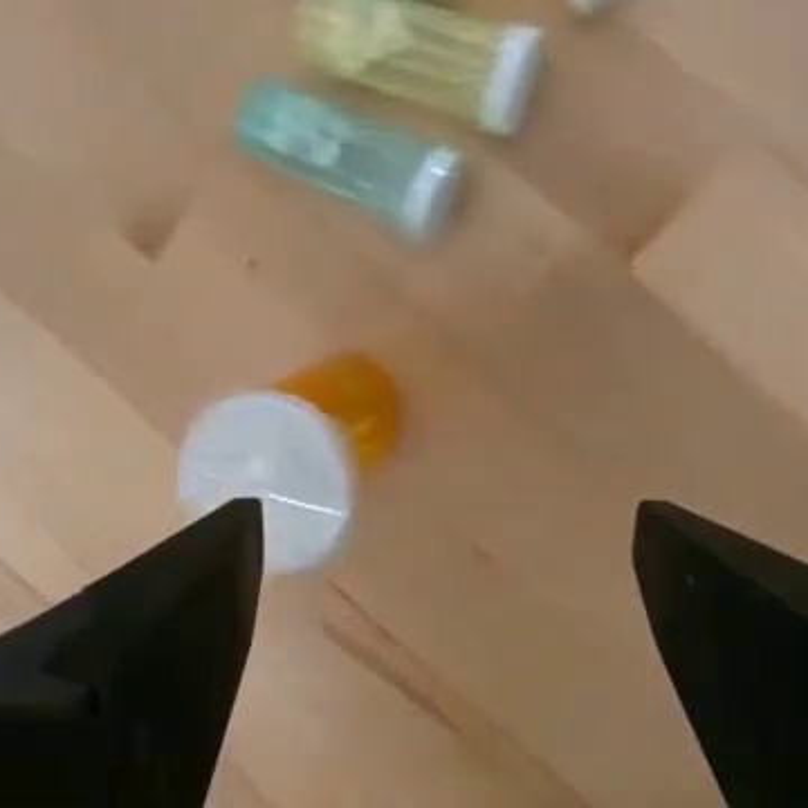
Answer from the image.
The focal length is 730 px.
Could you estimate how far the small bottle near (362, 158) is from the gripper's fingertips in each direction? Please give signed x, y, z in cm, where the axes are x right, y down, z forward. (-1.9, -8.2, 8.1)
